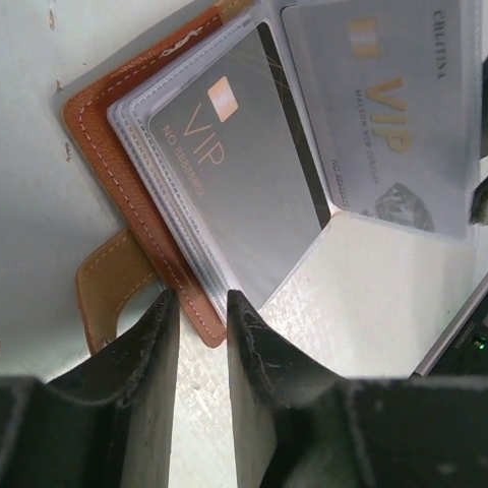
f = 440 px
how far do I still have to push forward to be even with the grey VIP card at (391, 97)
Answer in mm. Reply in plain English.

36 mm from the fingertips.

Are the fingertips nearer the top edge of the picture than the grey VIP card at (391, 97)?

No.

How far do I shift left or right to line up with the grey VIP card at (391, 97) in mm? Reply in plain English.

Just about 57 mm to the right.

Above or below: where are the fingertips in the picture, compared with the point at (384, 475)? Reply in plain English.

The fingertips appear above the point at (384, 475) in the picture.

